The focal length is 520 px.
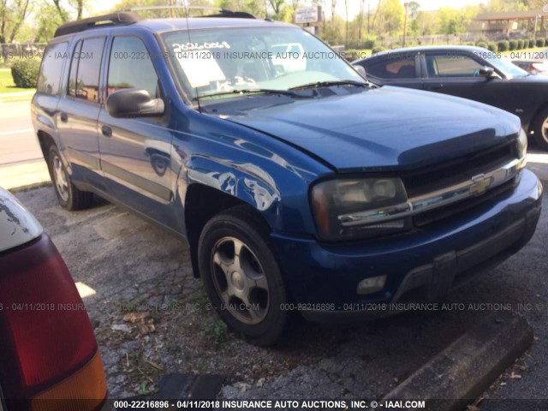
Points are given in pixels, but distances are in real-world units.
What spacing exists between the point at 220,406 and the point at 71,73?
357cm

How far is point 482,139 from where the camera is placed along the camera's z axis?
280cm

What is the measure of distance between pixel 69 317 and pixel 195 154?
1.73 meters

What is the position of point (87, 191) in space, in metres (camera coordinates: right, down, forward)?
(-1.81, -0.14, 5.05)

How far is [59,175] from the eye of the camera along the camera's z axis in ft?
18.7

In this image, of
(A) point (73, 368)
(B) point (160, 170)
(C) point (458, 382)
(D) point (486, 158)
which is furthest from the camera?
(B) point (160, 170)

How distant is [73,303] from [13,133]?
12.9 meters

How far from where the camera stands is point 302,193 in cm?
242

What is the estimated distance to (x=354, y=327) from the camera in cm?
318

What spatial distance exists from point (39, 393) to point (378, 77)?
811 cm

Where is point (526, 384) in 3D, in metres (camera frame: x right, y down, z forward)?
(1.26, 0.89, 2.60)

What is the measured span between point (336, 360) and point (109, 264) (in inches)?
89.7

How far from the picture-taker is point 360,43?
50500 millimetres

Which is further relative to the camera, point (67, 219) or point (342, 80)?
point (67, 219)

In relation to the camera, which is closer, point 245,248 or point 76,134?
point 245,248

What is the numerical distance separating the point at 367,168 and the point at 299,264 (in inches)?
22.0

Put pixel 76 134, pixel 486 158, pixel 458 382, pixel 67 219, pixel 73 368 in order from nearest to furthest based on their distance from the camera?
1. pixel 73 368
2. pixel 458 382
3. pixel 486 158
4. pixel 76 134
5. pixel 67 219

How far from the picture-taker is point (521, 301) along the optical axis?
131 inches

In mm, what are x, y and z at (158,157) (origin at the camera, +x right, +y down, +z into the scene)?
(-758, -318, 3412)

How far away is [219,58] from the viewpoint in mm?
3615

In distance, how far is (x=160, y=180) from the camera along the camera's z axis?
3.45m

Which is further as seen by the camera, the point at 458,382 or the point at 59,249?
the point at 59,249

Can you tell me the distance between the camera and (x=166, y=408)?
2578mm
